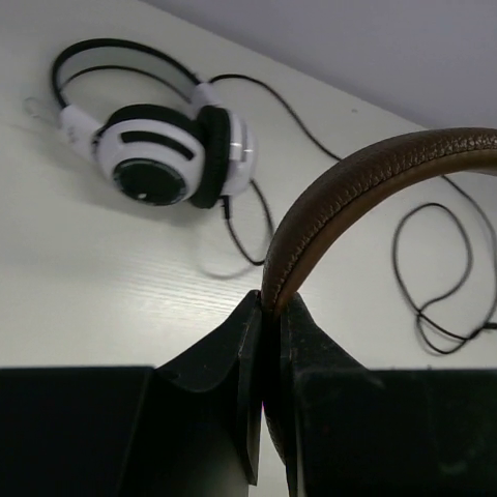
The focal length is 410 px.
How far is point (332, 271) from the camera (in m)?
0.506
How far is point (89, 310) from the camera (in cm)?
36.0
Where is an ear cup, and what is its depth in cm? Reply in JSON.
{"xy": [214, 118], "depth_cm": 37.4}
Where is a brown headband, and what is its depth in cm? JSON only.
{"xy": [403, 161], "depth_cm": 11.3}
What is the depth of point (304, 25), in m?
0.514
